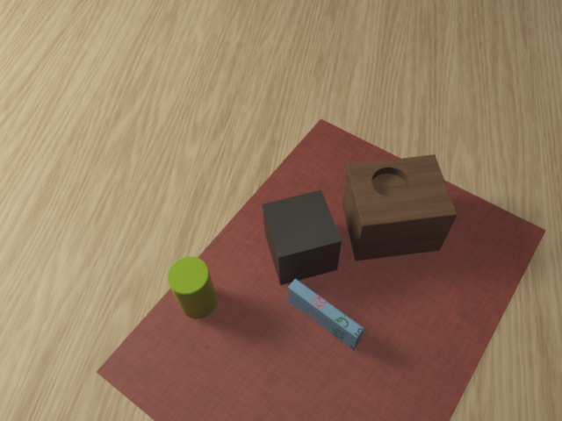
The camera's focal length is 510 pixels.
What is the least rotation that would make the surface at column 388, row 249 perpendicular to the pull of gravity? 90 deg.
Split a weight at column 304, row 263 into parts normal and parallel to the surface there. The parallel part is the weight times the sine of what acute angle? 90 deg.
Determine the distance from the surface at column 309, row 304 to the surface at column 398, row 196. 4 in.
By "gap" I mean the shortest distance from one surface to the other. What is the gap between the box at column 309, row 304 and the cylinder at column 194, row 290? 2 in.
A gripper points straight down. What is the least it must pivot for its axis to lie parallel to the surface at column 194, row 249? 90 deg.
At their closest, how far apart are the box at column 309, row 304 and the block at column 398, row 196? 2 in.
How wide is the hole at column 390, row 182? 1 in.
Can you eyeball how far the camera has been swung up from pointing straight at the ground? 33 deg.
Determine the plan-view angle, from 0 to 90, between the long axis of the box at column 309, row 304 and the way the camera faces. 48 deg.
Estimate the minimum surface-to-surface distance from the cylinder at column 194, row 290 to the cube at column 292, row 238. 2 in.
